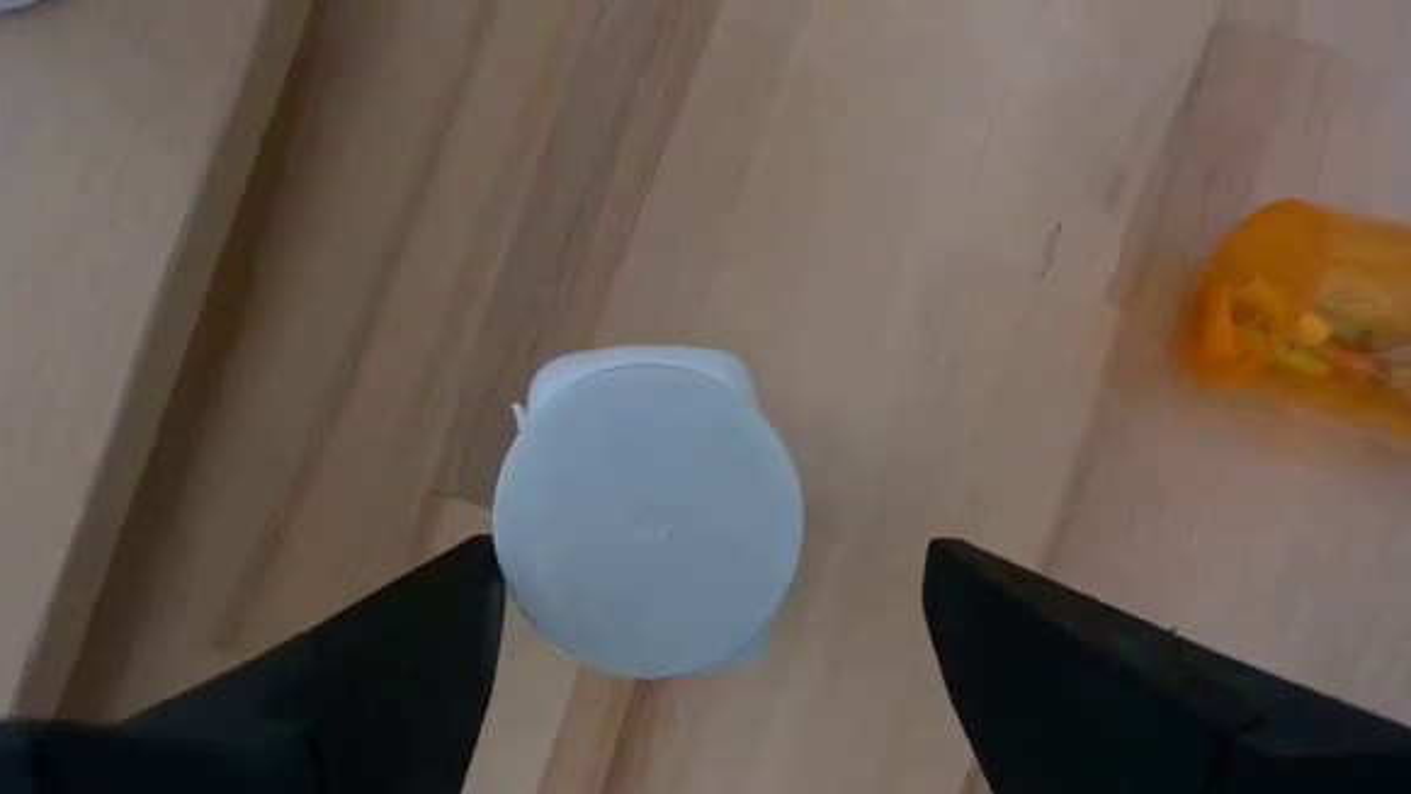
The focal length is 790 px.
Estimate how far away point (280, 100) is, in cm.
18.1
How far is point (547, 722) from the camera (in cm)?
18.1
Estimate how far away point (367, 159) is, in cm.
18.1
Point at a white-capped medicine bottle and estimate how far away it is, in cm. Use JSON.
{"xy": [652, 508], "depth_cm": 9.6}
